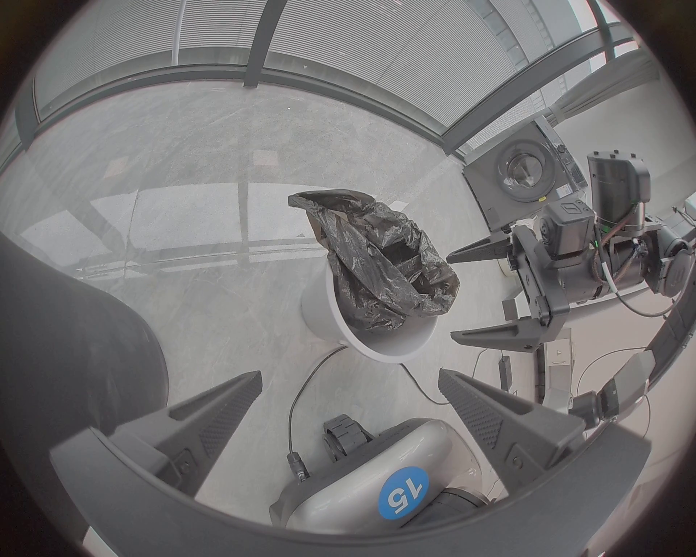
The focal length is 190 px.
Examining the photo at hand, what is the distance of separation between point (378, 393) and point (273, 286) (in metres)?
0.411

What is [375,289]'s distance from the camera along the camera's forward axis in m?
0.248

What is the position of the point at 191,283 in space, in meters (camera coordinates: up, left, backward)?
(-0.008, 0.344, -0.344)

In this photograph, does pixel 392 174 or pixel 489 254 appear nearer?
pixel 489 254

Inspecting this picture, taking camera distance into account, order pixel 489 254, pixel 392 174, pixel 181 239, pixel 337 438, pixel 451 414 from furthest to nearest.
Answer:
pixel 392 174 > pixel 451 414 > pixel 181 239 > pixel 337 438 > pixel 489 254

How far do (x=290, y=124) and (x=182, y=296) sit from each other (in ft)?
2.316

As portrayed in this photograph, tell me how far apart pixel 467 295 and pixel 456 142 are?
1.253 meters

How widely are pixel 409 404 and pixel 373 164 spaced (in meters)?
0.937

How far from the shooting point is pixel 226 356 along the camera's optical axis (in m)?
0.344

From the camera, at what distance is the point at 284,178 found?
1.701ft

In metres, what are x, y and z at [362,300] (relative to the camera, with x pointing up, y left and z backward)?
(-0.028, -0.022, -0.263)

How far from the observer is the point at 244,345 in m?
0.369

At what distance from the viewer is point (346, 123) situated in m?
0.752

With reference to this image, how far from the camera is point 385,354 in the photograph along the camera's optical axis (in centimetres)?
25.0

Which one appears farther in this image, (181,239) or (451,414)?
(451,414)

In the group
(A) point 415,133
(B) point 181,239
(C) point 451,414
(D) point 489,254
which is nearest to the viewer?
(D) point 489,254

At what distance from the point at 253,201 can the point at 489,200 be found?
5.208 ft

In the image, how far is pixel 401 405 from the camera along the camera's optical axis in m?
0.512

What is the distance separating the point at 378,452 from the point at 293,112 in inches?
43.10

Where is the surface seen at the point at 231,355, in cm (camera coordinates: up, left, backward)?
(-16.2, 24.9, -35.1)

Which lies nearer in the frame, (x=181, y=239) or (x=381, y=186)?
(x=181, y=239)

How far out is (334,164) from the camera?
63.0 centimetres

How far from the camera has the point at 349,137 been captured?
72.2 centimetres
